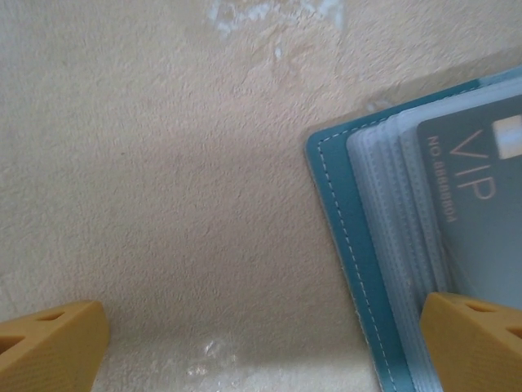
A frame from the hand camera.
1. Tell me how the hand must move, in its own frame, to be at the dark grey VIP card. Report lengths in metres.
right by 0.060, up by 0.045 and forward by 0.018
